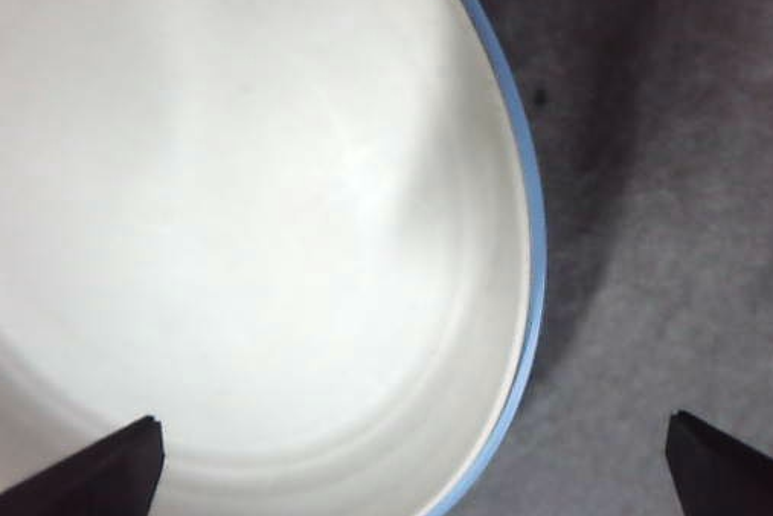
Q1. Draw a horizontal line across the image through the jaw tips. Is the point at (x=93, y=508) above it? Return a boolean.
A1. False.

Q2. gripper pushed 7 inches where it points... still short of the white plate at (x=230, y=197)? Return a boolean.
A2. False

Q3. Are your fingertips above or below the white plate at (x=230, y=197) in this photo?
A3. Below.

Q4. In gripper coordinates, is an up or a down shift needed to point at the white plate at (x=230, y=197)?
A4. Up.

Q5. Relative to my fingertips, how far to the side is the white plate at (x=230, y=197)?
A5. Left 2.0 inches.

